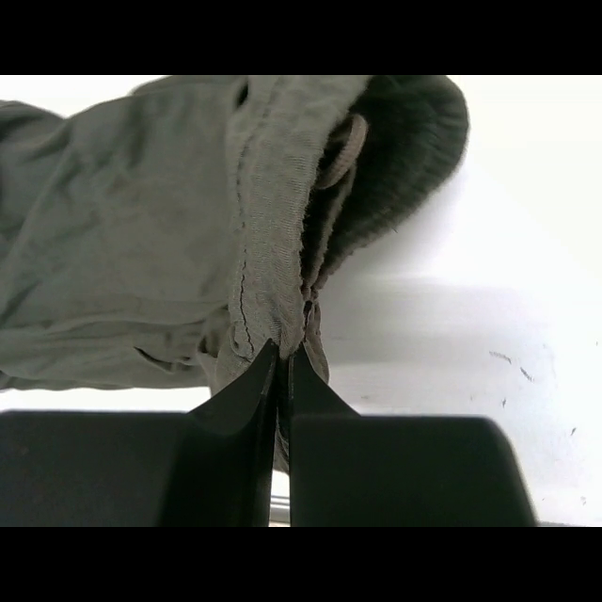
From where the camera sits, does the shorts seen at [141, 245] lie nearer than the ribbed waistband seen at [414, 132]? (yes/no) No.
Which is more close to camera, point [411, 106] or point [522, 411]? Point [411, 106].
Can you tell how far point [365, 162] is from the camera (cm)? 22.1 cm.
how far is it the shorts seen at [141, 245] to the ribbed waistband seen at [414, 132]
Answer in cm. 21.0 cm.
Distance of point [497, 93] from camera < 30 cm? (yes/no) Yes.
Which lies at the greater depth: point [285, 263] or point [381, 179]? Point [381, 179].
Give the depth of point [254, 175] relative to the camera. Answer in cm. 14.4 cm.
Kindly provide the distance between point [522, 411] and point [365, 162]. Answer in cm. 21.2 cm.
